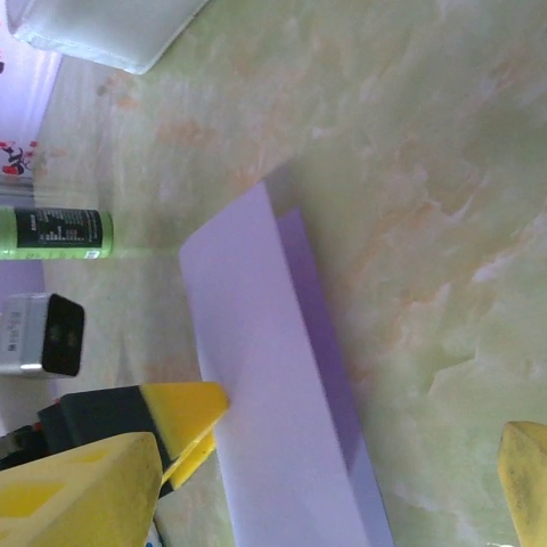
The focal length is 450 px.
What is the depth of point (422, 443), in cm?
17.9
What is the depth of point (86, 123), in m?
0.506
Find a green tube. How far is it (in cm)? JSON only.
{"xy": [16, 233], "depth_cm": 39.2}
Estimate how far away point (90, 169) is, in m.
0.501
